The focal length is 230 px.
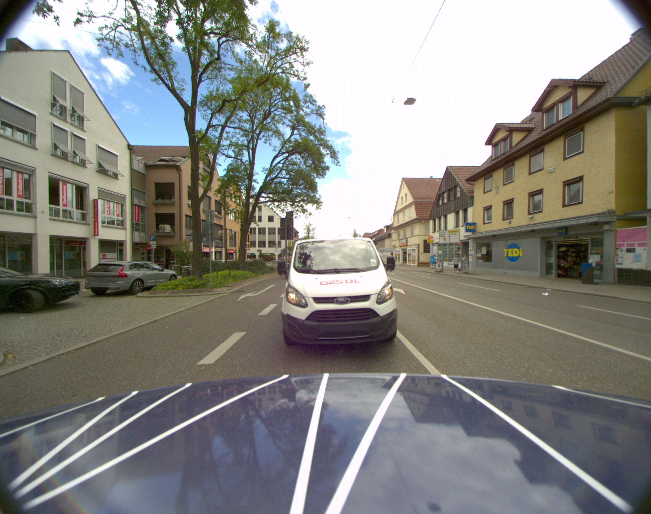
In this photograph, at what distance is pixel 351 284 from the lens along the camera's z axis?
3.63 m

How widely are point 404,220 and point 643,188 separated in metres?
29.3

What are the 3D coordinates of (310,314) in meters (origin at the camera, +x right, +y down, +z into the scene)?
(-0.24, 0.77, 3.22)

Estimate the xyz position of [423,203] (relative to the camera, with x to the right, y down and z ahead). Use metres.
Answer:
(14.62, -8.52, 34.69)

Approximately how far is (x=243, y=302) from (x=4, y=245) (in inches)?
723

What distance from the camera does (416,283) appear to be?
13.1m

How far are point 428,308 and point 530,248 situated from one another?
13.8m

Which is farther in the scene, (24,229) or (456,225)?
(456,225)

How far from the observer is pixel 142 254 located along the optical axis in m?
26.1

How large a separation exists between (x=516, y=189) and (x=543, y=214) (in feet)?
10.3

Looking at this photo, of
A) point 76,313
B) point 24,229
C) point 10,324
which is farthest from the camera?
point 24,229

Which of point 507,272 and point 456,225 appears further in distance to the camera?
point 456,225

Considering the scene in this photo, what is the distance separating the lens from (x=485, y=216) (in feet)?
65.6

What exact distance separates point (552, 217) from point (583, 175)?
258 cm

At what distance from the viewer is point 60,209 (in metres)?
15.5

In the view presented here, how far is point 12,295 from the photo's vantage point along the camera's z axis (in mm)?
7199

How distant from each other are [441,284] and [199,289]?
12.9 metres

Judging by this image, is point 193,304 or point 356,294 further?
point 193,304

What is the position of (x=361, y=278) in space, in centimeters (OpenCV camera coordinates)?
(58, 31, 383)

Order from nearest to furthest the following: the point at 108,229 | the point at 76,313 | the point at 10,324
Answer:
the point at 10,324
the point at 76,313
the point at 108,229

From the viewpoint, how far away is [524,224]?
1590 centimetres

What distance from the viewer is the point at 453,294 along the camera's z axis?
955 centimetres

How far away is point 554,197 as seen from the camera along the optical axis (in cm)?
1383
